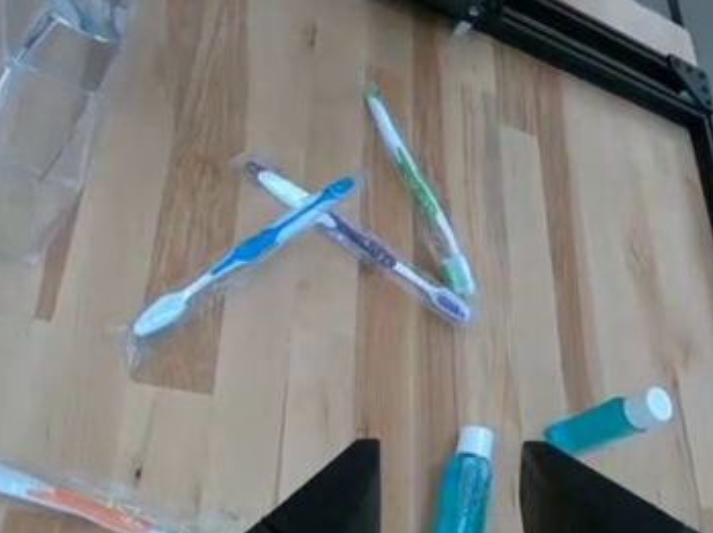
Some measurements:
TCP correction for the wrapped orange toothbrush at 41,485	18 centimeters to the left, then 12 centimeters down
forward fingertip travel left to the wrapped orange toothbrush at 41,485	18 centimeters
